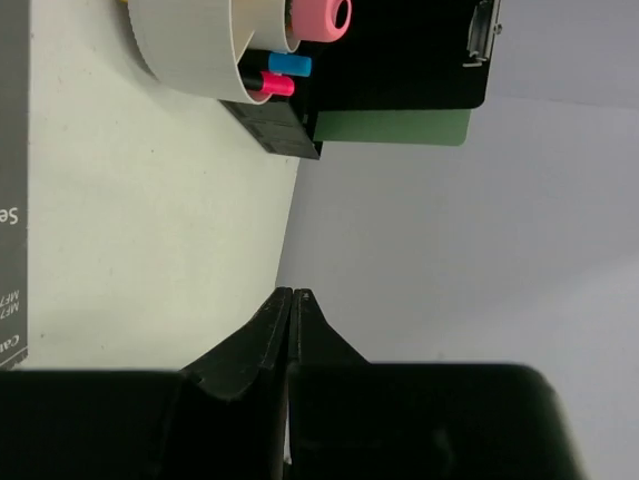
Looking through the camera, pixel [550, 266] is about 923 millimeters away.
The depth of pixel [156, 110] is 384 millimeters.
Seen from the camera, pixel [20, 342] lies at a depth of 271 millimeters.
From where the picture was taken, pixel [259, 15] is about 319 millimeters away.
